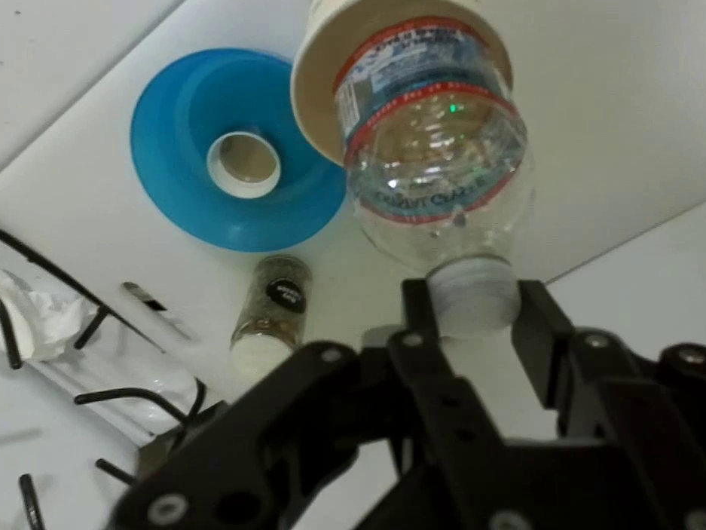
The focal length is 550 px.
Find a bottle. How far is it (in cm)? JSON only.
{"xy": [437, 163], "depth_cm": 16.2}
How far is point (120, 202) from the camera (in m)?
0.371
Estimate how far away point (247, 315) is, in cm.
34.5
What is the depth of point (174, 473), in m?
0.087
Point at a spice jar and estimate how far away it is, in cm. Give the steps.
Pixel: (266, 338)
Opposite edges: (243, 308), (303, 329)
Size in the image = √((303 − 243)² + (329 − 308)²) = 64 px
True size ≈ 4.0 cm
Distance from the camera = focal length × true size ÷ size in the image = 550 × 4.0 ÷ 64 = 34.4 cm
